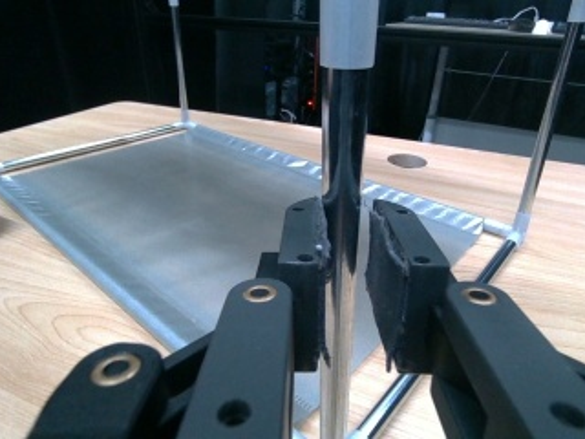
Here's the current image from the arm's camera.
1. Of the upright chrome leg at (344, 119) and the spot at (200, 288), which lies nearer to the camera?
upright chrome leg at (344, 119)
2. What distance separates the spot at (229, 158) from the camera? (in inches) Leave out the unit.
19.6
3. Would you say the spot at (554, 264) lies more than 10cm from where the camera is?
Yep.
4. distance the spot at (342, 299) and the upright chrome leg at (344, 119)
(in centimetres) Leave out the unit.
4.3
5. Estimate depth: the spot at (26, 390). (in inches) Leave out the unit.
8.3
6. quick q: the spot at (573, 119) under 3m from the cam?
Yep.
